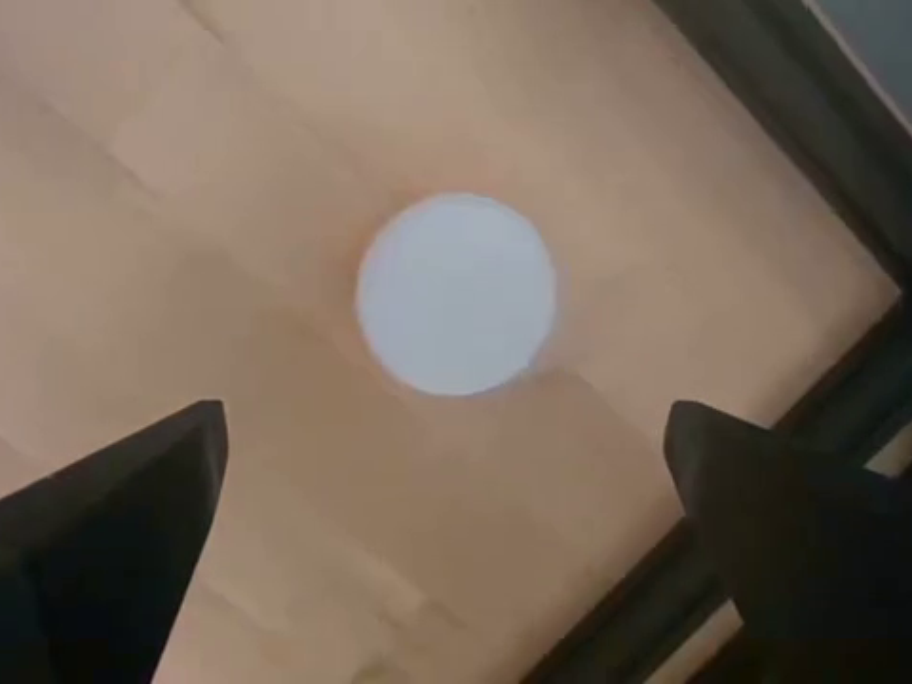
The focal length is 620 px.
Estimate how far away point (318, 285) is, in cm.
19.5
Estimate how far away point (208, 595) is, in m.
0.211
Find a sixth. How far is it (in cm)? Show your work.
Pixel: (456, 295)
Edge pixels: (456, 194), (456, 396)
Size in the image = 396 - 194 = 202 px
Physical size ≈ 4.5 cm
Depth = focal length × physical size / size in the image = 620 × 4.5 / 202 = 13.8 cm
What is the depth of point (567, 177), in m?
0.197
